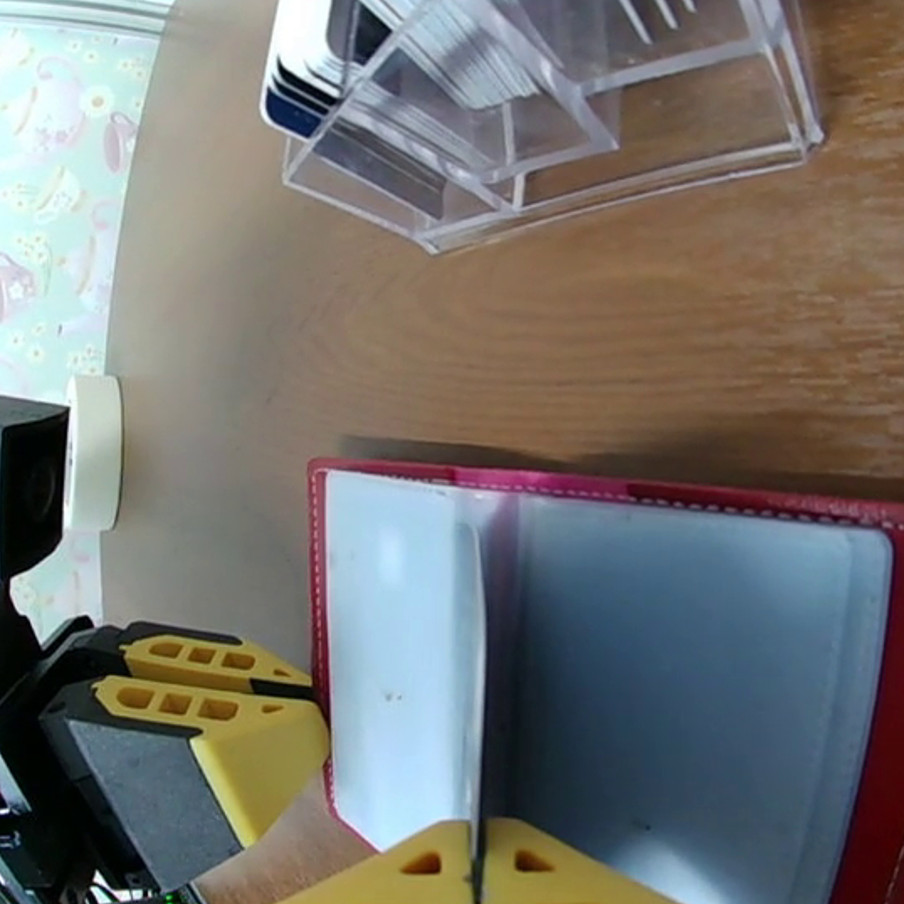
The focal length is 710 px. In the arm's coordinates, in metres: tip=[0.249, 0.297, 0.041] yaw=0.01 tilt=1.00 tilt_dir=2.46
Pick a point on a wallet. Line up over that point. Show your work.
Wallet: at (716, 684)
Where the gripper would land: (614, 791)
Offset right in the picture: about 0.018 m
Offset up in the picture: about 0.020 m
Picture right, in the arm's axes = (cos(yaw), sin(yaw)) = (cos(0.01), sin(0.01)) = (1.000, 0.010)
Picture up, in the arm's axes = (-sin(yaw), cos(yaw)) = (-0.010, 1.000)
Move = offset right * picture right + offset up * picture up = 0.018 * (1.000, 0.010) + 0.020 * (-0.010, 1.000) = (0.018, 0.020) m
Goal = tip + move = (0.249, 0.297) + (0.018, 0.020) = (0.267, 0.317) m
Length of the move = sqrt(0.018^2 + 0.020^2) = 0.027 m
Lined up already (within 0.02 m)? 0.027 >= 0.02, so no
